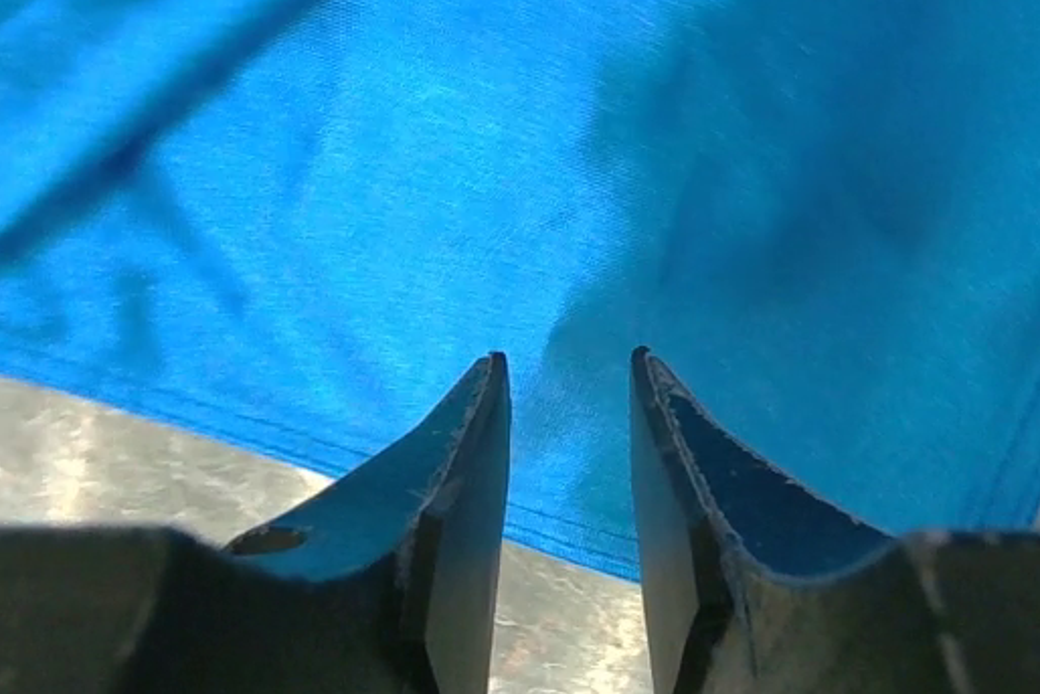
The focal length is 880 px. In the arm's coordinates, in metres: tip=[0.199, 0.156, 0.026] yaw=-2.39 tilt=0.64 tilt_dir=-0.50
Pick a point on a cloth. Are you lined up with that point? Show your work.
Cloth: pixel (347, 85)
Where the gripper would land, going straight down: (592, 336)
Gap right in the picture: about -0.045 m
Gap up in the picture: about 0.047 m
Picture right, in the arm's axes = (cos(yaw), sin(yaw)) = (cos(-2.39), sin(-2.39)) = (-0.731, -0.683)
Picture up, in the arm's axes = (-sin(yaw), cos(yaw)) = (0.683, -0.731)
Move = gap right * picture right + gap up * picture up = -0.045 * (-0.731, -0.683) + 0.047 * (0.683, -0.731) = (0.065, -0.004) m
Goal = tip + move = (0.199, 0.156) + (0.065, -0.004) = (0.264, 0.152) m
Length of the move = sqrt(0.065^2 + (-0.004)^2) = 0.065 m
Lined up (within 0.02 m)? 0.065 >= 0.02, so no
